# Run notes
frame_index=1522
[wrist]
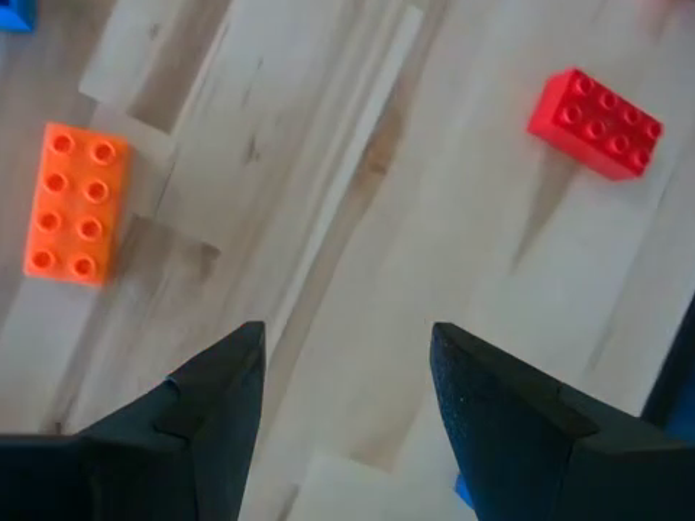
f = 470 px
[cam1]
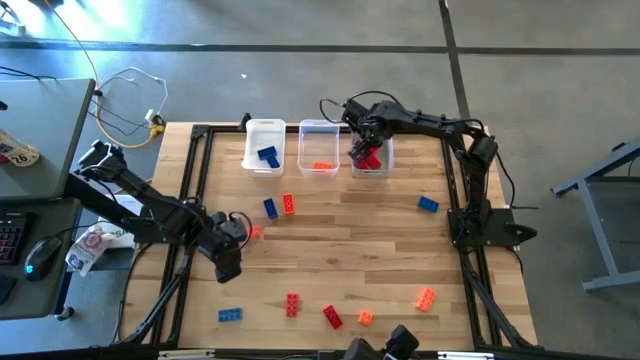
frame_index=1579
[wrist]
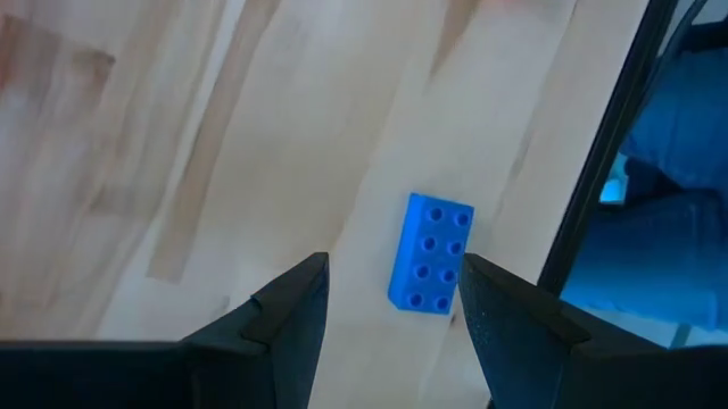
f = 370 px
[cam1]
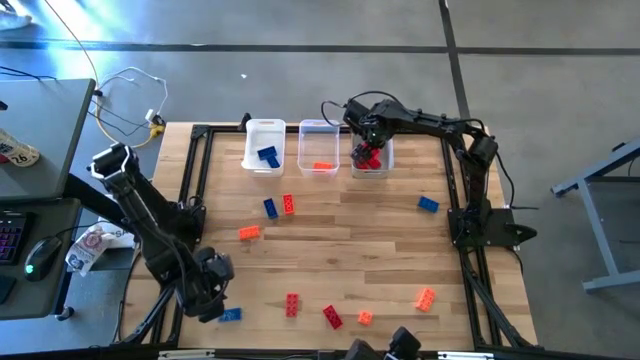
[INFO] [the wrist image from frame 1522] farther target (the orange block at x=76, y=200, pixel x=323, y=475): pixel x=323, y=475
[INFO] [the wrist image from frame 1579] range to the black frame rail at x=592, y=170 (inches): 10
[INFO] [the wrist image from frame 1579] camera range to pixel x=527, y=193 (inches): 9
